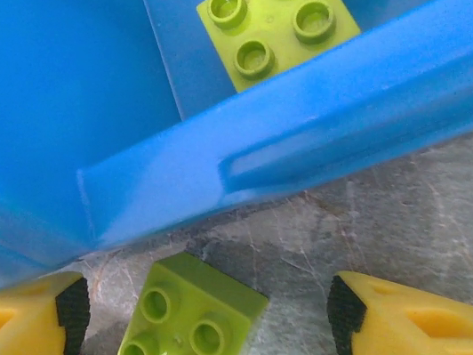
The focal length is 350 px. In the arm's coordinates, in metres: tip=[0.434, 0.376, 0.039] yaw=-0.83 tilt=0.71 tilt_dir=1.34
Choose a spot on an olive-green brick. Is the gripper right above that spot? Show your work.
Olive-green brick: at (190, 319)
Going straight down, the gripper lands at: (208, 287)
Error right in the image: about -0.003 m
Error up in the image: about -0.008 m
Image right, in the arm's axes = (cos(yaw), sin(yaw)) = (cos(-0.83), sin(-0.83)) = (0.675, -0.738)
Image up, in the arm's axes = (-sin(yaw), cos(yaw)) = (0.738, 0.675)
Move = error right * image right + error up * image up = -0.003 * (0.675, -0.738) + (-0.008) * (0.738, 0.675) = (-0.008, -0.003) m
Target = tip + move = (0.434, 0.376) + (-0.008, -0.003) = (0.426, 0.373) m
Length of the move = sqrt((-0.008)^2 + (-0.003)^2) = 0.009 m
Lined up (within 0.02 m)? 0.009 < 0.02, so yes
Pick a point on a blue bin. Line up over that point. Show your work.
Blue bin: at (319, 133)
Going straight down, the gripper lands at: (208, 287)
Error right in the image: about 0.035 m
Error up in the image: about 0.033 m
Image right, in the arm's axes = (cos(yaw), sin(yaw)) = (cos(-0.83), sin(-0.83)) = (0.675, -0.738)
Image up, in the arm's axes = (-sin(yaw), cos(yaw)) = (0.738, 0.675)
Move = error right * image right + error up * image up = 0.035 * (0.675, -0.738) + 0.033 * (0.738, 0.675) = (0.048, -0.004) m
Target = tip + move = (0.434, 0.376) + (0.048, -0.004) = (0.482, 0.372) m
Length of the move = sqrt(0.048^2 + (-0.004)^2) = 0.048 m
Lined up already (within 0.02 m)? 0.048 >= 0.02, so no
